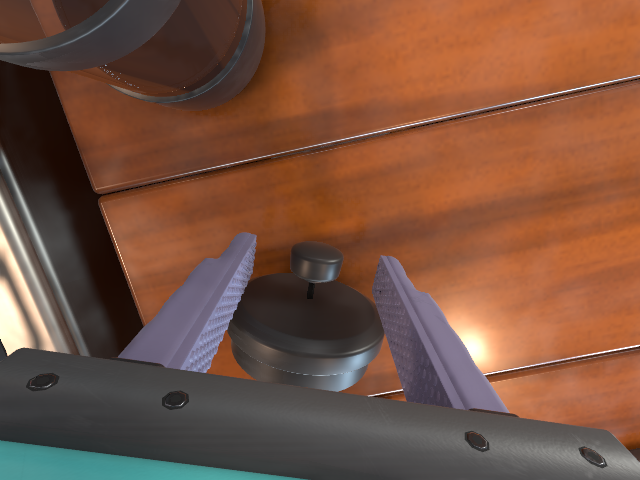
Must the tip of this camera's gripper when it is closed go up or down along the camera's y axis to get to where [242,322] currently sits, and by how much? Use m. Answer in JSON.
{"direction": "down", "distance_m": 0.030}

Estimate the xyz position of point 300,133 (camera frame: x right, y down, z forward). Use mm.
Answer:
(-13, -73, 242)

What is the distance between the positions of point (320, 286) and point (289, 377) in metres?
0.069

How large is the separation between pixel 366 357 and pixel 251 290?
79mm

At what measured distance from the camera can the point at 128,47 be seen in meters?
0.109

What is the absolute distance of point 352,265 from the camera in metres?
0.266

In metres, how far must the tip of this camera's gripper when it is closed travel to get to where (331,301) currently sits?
0.029

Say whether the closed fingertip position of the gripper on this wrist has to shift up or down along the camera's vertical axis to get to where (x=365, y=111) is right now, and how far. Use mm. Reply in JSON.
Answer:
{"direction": "up", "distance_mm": 100}

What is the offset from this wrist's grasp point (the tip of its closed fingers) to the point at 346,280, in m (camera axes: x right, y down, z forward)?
(0.023, 0.017, 0.062)

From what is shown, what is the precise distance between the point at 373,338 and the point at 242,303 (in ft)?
0.250

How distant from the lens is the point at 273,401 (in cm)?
7.0

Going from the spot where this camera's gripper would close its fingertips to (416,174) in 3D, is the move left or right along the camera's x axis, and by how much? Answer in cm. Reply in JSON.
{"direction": "right", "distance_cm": 7.0}

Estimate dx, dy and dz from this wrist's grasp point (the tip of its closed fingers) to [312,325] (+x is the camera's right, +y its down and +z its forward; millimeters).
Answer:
(-2, 32, -16)

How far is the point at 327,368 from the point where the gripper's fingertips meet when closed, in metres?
0.059

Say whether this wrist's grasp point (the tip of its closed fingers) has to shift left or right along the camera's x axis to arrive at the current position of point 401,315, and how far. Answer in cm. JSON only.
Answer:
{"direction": "right", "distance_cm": 3.7}

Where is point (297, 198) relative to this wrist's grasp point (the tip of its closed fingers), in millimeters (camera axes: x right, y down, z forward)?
(-13, -43, 45)

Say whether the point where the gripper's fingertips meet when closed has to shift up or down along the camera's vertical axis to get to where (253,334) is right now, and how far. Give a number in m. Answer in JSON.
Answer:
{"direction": "down", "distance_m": 0.034}

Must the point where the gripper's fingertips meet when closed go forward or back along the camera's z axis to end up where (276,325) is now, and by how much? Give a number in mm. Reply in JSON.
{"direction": "back", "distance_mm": 21}

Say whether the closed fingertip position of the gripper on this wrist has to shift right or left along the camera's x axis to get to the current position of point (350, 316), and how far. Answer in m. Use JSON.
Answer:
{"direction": "right", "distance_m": 0.020}

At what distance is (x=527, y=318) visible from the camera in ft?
0.916
